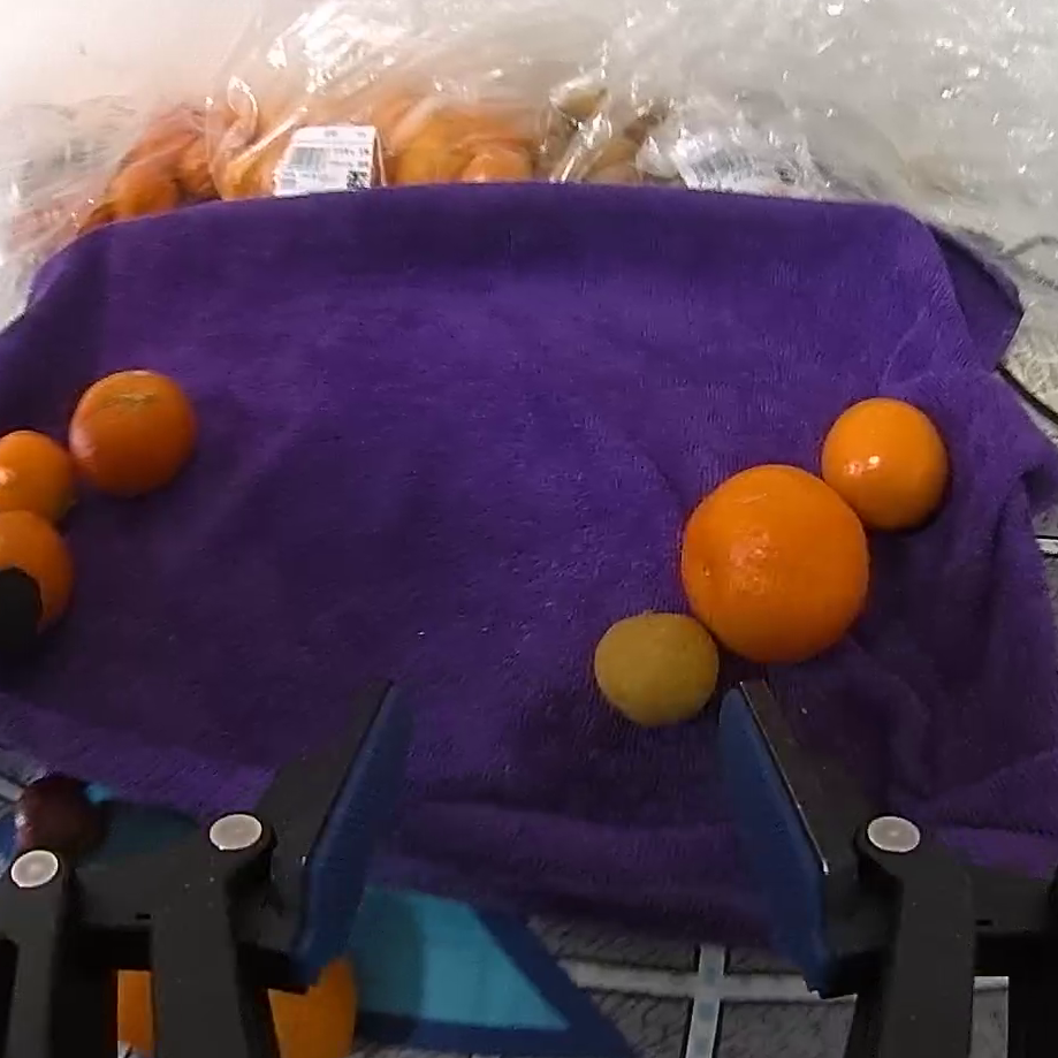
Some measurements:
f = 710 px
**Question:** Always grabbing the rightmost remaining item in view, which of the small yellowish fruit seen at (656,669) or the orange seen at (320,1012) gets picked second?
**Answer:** the orange

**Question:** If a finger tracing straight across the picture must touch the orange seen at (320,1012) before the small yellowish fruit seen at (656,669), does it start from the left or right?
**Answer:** left

